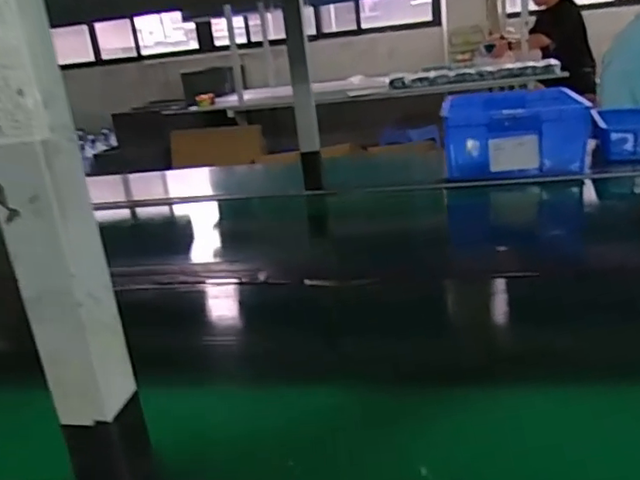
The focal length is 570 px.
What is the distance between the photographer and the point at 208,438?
84.2 cm

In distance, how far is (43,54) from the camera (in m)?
0.34

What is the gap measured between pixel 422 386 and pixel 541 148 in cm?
72.0

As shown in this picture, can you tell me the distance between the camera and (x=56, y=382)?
15.25 inches

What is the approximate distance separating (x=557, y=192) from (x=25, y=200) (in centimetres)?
116.7

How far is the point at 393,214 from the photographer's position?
1.48m

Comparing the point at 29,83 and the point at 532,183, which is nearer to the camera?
the point at 29,83

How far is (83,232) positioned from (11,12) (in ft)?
0.44

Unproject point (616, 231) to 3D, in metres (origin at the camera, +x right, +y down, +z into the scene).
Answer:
(0.957, -0.026, 1.839)

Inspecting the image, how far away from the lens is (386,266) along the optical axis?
5.026 feet

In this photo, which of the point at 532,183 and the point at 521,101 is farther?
the point at 521,101

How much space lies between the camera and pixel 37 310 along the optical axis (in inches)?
14.53

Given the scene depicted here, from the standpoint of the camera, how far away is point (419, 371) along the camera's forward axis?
5.168 ft

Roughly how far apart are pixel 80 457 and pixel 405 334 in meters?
1.25

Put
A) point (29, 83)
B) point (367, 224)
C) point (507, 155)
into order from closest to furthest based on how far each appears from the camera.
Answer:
point (29, 83)
point (507, 155)
point (367, 224)

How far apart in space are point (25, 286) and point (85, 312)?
40 millimetres

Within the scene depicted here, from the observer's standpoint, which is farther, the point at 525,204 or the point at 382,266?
the point at 382,266

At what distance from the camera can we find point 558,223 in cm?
129.8

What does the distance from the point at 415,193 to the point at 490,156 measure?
24.3 centimetres

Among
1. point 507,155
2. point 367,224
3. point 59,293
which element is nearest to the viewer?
point 59,293

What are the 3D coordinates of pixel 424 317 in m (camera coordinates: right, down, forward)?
(0.281, 0.209, 1.530)

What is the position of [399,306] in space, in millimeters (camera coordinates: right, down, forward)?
(220, 184, 1569)

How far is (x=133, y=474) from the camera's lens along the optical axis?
0.43m
